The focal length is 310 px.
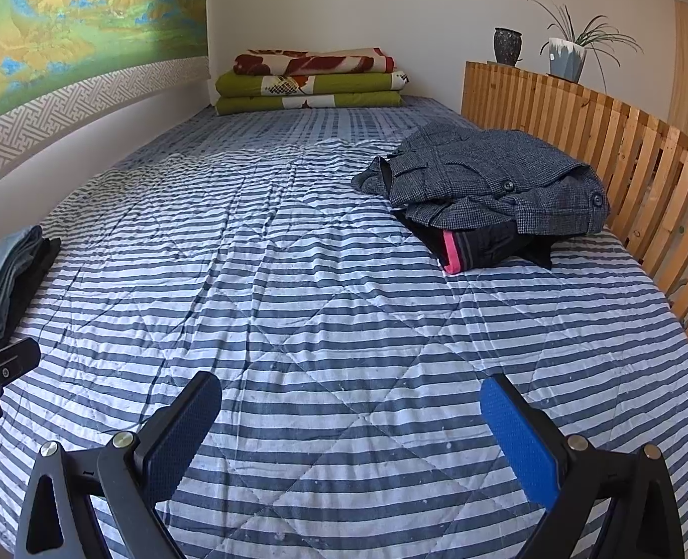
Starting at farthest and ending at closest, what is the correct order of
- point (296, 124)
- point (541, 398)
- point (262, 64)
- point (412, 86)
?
point (412, 86), point (262, 64), point (296, 124), point (541, 398)

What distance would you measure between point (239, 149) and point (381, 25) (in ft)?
4.22

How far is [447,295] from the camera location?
320 mm

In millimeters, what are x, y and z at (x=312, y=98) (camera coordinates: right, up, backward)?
(-144, 803, -1202)

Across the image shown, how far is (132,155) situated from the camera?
892 mm

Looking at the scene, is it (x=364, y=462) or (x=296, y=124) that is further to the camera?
(x=296, y=124)

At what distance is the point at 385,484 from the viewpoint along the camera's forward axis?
0.18 m

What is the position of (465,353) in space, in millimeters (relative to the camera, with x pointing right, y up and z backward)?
(111, -68, -263)

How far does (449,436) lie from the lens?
20.5cm

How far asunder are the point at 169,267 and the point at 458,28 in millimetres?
1846

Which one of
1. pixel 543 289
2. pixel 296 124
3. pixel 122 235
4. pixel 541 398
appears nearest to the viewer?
pixel 541 398

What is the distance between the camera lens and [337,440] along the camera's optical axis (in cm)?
20.9

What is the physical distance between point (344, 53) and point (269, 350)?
1.52 m

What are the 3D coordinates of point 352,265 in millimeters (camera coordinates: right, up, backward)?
(10, 16, -362)

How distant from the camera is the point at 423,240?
39.0 centimetres

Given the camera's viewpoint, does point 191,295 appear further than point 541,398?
Yes

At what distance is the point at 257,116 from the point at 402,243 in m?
1.11

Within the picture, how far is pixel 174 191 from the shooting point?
1.848ft

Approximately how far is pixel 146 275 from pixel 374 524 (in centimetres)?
38.5

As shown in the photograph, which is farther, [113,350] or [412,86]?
[412,86]

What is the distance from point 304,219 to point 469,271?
24.1 centimetres

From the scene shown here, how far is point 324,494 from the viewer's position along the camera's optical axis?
176 mm

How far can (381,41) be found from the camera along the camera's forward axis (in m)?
1.34
